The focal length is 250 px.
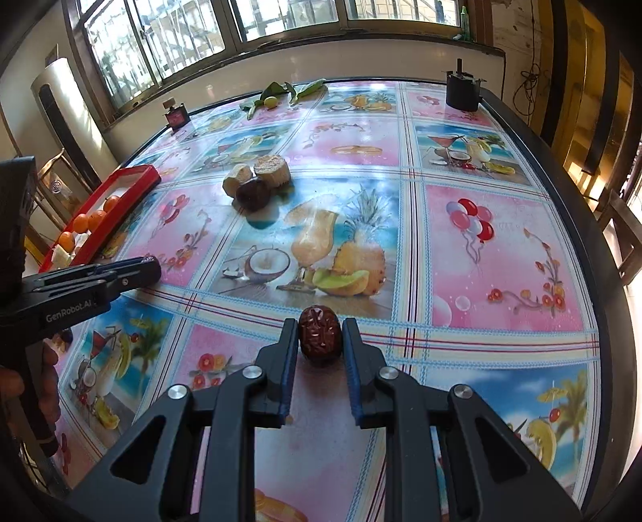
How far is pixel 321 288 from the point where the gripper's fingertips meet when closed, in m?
0.026

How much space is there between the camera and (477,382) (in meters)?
0.092

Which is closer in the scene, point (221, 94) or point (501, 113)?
point (501, 113)

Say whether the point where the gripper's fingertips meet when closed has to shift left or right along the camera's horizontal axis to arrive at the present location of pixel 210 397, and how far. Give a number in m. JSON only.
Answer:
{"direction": "left", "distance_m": 0.037}

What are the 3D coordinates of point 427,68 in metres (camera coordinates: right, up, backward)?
(0.488, 0.877, -0.762)

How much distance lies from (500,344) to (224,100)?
0.717m

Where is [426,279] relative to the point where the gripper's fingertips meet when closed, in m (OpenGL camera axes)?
(0.061, 0.028, -0.003)

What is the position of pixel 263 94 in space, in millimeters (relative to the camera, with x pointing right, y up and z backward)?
(-106, 330, -391)

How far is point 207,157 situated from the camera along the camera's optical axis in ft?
0.952

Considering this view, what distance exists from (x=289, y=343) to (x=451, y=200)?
0.509 feet

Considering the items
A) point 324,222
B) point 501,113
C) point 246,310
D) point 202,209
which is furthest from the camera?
point 501,113

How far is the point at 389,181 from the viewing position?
0.617ft

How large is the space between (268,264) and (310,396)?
87mm

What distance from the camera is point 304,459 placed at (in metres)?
0.088

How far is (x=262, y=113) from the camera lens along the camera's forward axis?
364 mm

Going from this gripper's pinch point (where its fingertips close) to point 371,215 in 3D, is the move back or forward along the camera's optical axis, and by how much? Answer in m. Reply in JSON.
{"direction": "forward", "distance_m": 0.040}

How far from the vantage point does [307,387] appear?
110 mm

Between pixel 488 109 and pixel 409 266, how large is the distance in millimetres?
358

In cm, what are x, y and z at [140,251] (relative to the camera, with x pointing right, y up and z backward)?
(-17.7, 1.3, -20.0)

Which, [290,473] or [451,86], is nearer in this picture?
[290,473]

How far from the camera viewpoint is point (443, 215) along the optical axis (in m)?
0.157

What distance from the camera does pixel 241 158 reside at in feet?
0.846

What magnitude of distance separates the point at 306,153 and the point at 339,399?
22.2cm

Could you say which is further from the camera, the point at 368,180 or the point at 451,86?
the point at 451,86

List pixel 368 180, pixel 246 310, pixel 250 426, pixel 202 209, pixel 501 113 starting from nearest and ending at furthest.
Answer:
pixel 250 426
pixel 246 310
pixel 368 180
pixel 202 209
pixel 501 113

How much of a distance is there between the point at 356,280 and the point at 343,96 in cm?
35.9

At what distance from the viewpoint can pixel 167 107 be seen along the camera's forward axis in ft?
1.410
